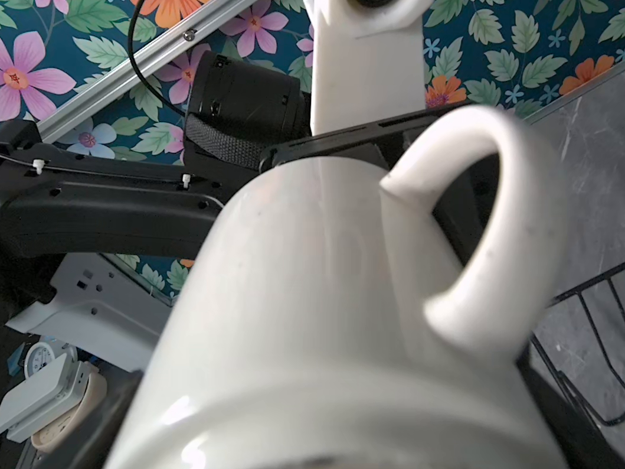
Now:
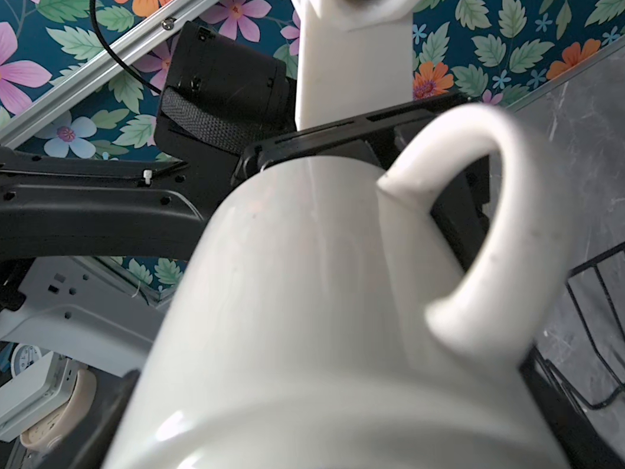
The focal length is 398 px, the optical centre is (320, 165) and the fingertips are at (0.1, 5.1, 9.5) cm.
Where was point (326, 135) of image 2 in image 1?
[338, 139]
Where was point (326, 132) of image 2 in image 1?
[338, 136]
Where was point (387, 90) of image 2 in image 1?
[397, 97]
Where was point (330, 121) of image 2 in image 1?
[343, 127]
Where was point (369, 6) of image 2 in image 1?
[377, 15]
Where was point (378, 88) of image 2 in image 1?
[387, 96]
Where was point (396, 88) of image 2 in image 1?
[405, 96]
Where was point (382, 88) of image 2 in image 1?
[392, 95]
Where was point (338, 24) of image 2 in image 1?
[346, 31]
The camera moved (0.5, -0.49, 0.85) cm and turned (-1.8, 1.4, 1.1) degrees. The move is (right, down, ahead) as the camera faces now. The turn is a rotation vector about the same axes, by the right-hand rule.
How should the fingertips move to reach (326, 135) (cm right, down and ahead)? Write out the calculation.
Same point in image 1: (338, 139)
Lens distortion: small
With the camera's turn undone = (338, 139) rotated by (1.8, -1.4, -1.1) degrees = (328, 126)
Shift in y = 126 − 135 = -9 px, too small to triangulate
Estimated depth ≈ 14.7 cm
Right of the camera = (x − centre x) × depth / focal length = (326 − 320) × 14.7 / 398 = 0.2 cm
Down from the camera = (y − centre y) × depth / focal length = (135 − 165) × 14.7 / 398 = -1.1 cm
Offset = (right, down, depth) − fingertips = (0.2, -1.1, 14.7) − (0.1, 5.1, 9.5) = (0.1, -6.2, 5.2) cm
If I closed now, would that point be between the fingertips? no
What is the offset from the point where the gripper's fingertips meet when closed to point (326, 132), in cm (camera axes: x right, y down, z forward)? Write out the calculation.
Same point in image 1: (338, 136)
Lens distortion: small
With the camera's turn undone = (338, 136) rotated by (1.8, -1.4, -1.1) degrees = (328, 123)
Shift in y = 123 − 132 = -9 px, too small to triangulate
Estimated depth ≈ 15.0 cm
Right of the camera = (x − centre x) × depth / focal length = (326 − 320) × 15.0 / 398 = 0.2 cm
Down from the camera = (y − centre y) × depth / focal length = (132 − 165) × 15.0 / 398 = -1.2 cm
Offset = (right, down, depth) − fingertips = (0.2, -1.2, 15.0) − (0.1, 5.1, 9.5) = (0.1, -6.3, 5.5) cm
If I closed now, would that point be between the fingertips? no
